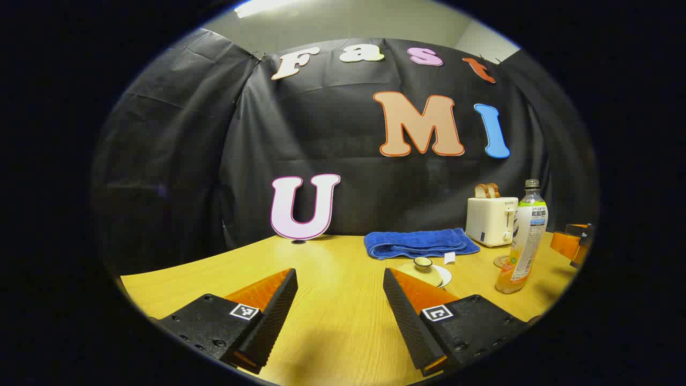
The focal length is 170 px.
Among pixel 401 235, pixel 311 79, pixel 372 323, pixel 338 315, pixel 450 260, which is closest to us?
pixel 372 323

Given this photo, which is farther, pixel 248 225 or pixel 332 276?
pixel 248 225

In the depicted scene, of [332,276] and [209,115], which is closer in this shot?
[332,276]

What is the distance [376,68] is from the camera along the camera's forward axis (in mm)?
590

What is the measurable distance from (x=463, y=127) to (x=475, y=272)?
0.638 m

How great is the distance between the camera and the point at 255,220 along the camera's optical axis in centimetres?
74.1

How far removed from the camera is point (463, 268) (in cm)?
28.8

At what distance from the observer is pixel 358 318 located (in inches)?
7.15

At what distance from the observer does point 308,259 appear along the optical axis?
1.427 ft

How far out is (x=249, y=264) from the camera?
1.181 ft

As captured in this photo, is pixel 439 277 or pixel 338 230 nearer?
pixel 439 277

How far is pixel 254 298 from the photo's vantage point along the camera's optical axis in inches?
3.25

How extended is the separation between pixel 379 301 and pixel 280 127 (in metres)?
0.856

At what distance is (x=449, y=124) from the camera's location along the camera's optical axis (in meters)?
0.547

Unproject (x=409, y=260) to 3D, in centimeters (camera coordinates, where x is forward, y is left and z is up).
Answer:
(39.2, -17.4, -19.0)

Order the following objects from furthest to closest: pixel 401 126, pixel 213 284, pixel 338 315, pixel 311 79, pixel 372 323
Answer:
pixel 311 79
pixel 401 126
pixel 213 284
pixel 338 315
pixel 372 323

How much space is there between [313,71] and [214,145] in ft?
2.179

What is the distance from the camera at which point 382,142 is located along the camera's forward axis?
2.076 feet

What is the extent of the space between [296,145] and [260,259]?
574 mm

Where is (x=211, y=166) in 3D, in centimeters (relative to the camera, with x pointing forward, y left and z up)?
(65.7, 64.6, 16.5)

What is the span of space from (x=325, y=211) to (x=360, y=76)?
0.719 m

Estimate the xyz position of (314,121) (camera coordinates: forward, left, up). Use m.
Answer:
(0.697, 0.125, 0.380)

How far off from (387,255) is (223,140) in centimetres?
94.4
